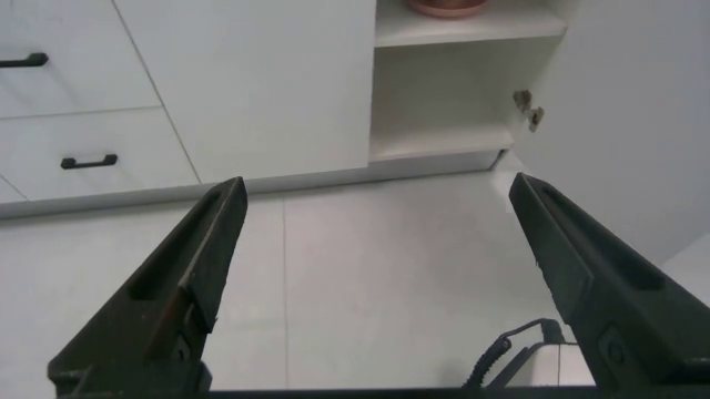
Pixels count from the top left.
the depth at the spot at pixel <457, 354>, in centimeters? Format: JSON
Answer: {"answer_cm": 70.4}
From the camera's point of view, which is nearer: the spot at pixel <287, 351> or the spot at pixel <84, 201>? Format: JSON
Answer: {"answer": "spot at pixel <287, 351>"}
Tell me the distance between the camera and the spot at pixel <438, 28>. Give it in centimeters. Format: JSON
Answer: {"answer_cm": 66.1}
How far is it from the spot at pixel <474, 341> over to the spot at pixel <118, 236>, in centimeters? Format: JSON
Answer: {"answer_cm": 83.7}
